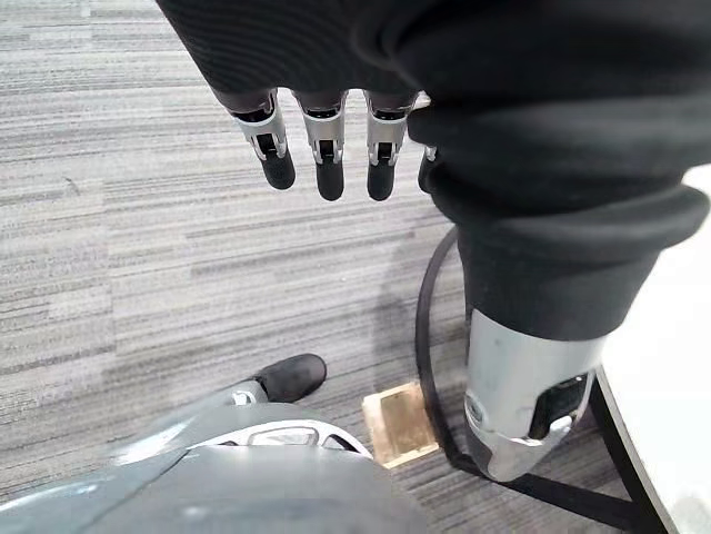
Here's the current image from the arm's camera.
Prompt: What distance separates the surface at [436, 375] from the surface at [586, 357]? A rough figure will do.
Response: 55 cm

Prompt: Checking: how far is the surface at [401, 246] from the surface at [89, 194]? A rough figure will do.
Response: 55 cm

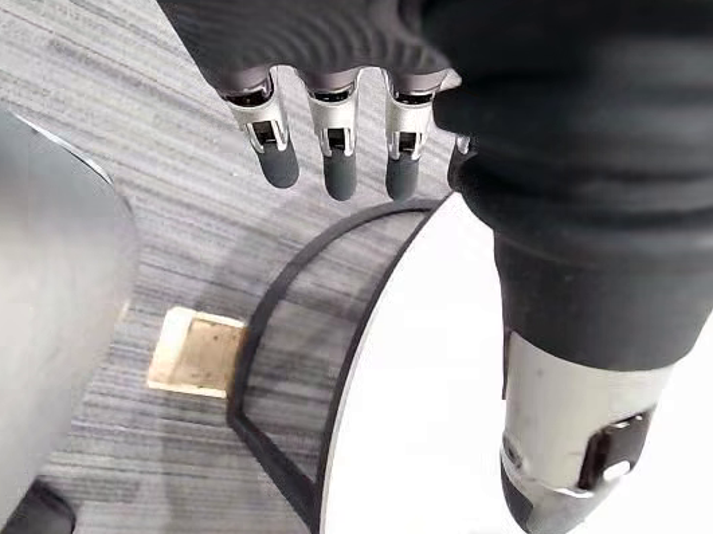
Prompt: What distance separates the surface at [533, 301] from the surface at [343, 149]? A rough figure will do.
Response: 13 cm

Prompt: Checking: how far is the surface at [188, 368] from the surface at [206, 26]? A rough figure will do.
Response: 62 cm

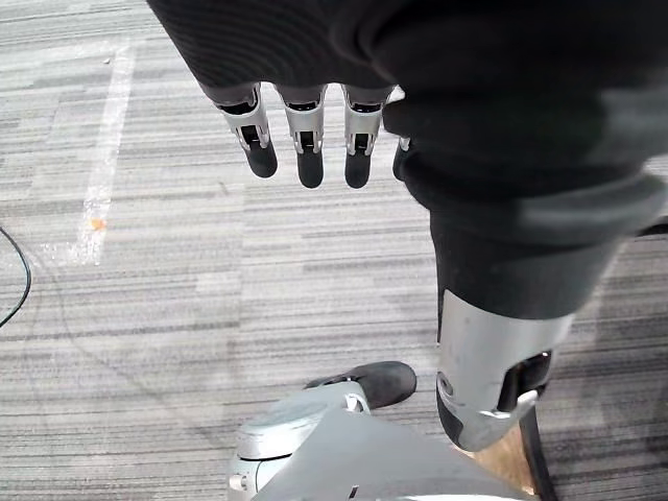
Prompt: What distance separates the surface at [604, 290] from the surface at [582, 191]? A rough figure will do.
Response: 67 cm

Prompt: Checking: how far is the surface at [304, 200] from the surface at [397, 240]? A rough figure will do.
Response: 21 cm

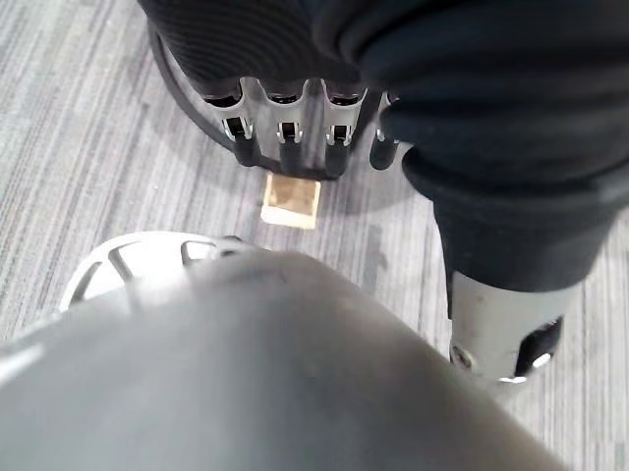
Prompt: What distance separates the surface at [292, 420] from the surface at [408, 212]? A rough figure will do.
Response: 51 cm

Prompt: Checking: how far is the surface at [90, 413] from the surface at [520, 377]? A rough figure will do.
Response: 14 cm

